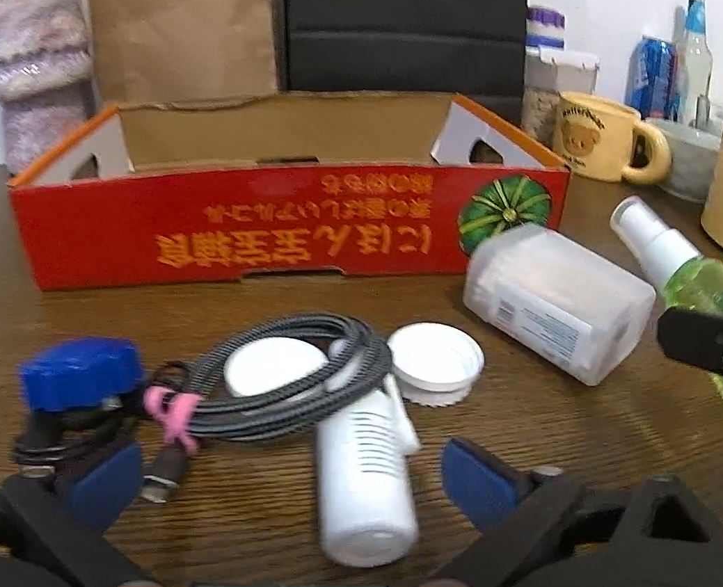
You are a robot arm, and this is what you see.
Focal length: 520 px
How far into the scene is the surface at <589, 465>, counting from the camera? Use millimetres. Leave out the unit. 191
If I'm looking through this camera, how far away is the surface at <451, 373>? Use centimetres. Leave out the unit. 21.4
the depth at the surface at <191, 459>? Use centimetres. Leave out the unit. 18.3
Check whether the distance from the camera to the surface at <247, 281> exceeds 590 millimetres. no
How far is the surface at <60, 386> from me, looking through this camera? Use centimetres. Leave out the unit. 17.1
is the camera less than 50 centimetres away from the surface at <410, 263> yes
